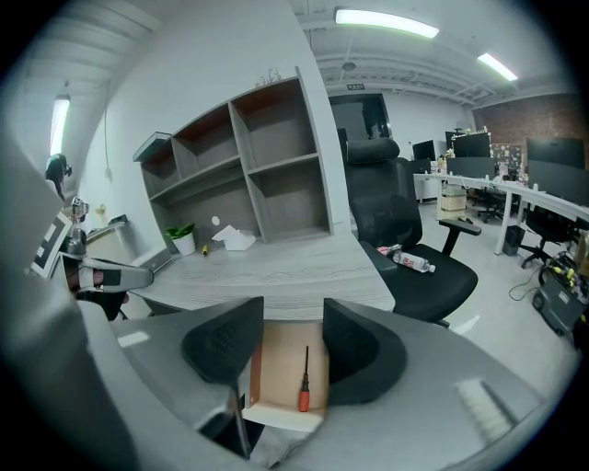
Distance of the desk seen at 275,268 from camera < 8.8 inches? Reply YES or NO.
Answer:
NO
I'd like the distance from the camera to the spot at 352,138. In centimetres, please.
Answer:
It's 300.0 centimetres away.
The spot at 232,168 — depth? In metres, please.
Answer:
About 0.580 metres from the camera.
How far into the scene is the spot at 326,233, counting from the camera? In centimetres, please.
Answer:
52.8 centimetres.
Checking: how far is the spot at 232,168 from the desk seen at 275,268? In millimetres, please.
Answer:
Close to 494 millimetres.
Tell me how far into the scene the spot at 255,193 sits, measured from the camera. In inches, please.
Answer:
The camera is 19.9 inches from the spot at 255,193.
